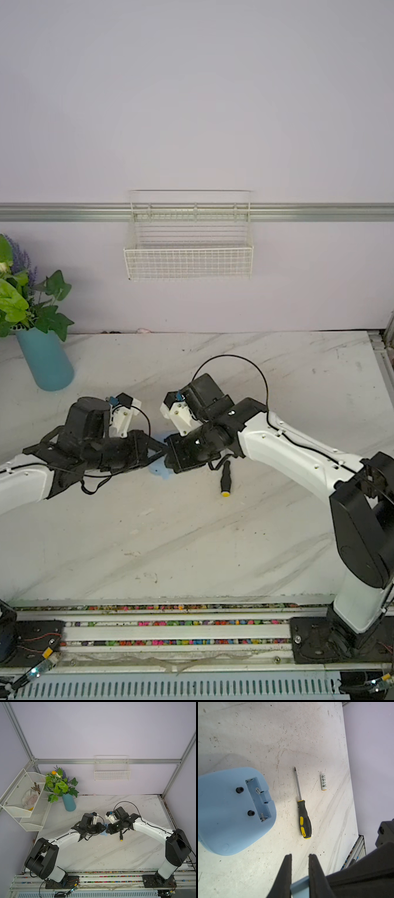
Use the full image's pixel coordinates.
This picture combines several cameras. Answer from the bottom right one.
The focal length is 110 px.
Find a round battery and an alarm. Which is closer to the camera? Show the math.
Round battery: pixel (323, 782), depth ≈ 34.0 cm
Alarm: pixel (227, 810), depth ≈ 12.1 cm
Depths: 12.1 < 34.0
Answer: alarm
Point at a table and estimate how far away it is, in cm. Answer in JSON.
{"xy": [232, 736], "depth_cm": 16.5}
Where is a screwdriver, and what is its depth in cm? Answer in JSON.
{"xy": [304, 821], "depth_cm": 24.8}
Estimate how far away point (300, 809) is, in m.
0.253
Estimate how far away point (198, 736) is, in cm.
13.6
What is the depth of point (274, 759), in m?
0.221
